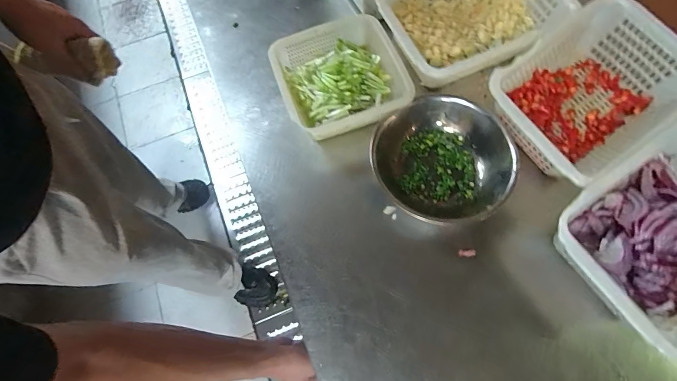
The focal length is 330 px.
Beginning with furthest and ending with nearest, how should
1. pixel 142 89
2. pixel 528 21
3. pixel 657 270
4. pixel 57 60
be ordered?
pixel 142 89 > pixel 528 21 > pixel 57 60 > pixel 657 270

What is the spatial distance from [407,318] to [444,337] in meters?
0.047

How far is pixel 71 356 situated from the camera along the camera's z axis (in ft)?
1.072

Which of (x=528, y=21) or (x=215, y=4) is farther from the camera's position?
(x=215, y=4)

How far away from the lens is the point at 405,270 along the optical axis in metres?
0.433

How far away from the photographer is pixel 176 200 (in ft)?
3.927

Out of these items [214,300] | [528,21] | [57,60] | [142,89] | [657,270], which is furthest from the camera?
[142,89]

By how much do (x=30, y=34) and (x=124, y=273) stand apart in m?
0.395

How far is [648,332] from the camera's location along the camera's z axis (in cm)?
33.1

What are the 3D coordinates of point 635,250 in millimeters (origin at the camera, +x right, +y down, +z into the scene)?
(350, 71, 389)

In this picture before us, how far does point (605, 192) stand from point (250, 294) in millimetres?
1043

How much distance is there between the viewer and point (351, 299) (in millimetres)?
419

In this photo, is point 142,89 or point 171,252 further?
point 142,89

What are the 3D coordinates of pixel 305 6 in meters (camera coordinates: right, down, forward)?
(-0.061, -0.340, 0.611)

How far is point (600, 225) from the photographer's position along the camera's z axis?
413mm

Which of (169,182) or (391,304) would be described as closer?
(391,304)

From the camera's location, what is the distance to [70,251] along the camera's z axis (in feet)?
1.690

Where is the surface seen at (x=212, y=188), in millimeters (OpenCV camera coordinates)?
(-517, -10, 1357)

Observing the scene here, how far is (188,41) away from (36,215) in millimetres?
1441

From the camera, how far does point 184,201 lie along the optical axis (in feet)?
4.067

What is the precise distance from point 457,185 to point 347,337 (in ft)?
0.828

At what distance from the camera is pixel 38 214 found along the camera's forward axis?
46.7cm

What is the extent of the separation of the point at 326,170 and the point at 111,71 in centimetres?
37.0
